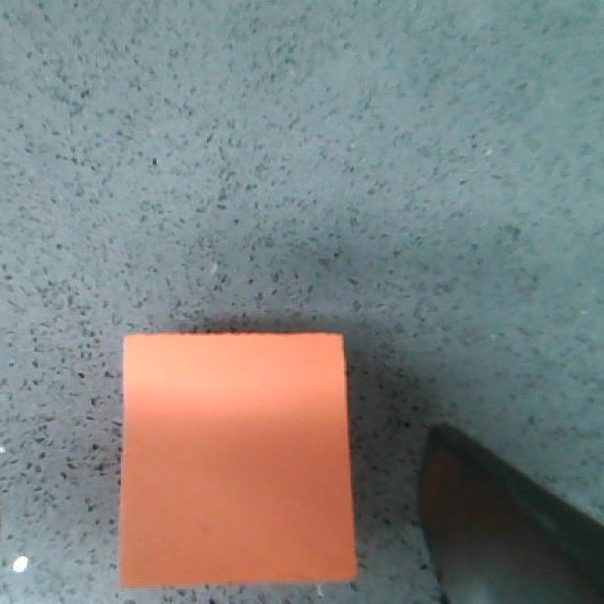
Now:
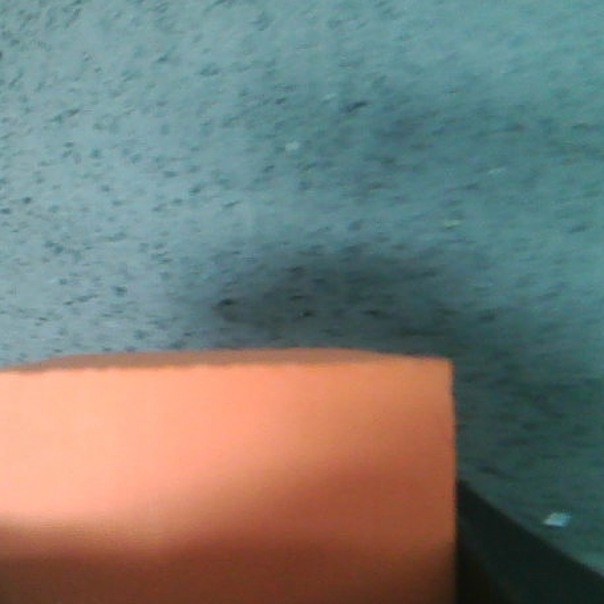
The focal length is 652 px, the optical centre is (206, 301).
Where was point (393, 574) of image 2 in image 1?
on the gripper
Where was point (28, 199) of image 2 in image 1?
out of view
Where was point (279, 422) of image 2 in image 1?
moved
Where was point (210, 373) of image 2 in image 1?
moved
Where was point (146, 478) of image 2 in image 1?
moved
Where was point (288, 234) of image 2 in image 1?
out of view
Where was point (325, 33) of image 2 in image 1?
out of view
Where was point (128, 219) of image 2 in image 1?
out of view
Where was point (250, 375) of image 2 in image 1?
moved
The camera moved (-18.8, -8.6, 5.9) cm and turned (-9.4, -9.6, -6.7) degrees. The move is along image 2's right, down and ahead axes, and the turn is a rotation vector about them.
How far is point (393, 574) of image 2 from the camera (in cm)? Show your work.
Same point in image 1: it moves with the camera, so can't triangulate
Depth by eye: about 7.4 cm
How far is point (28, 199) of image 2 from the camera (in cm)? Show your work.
Same point in image 1: out of view, so can't triangulate
Depth by eye: about 20.3 cm
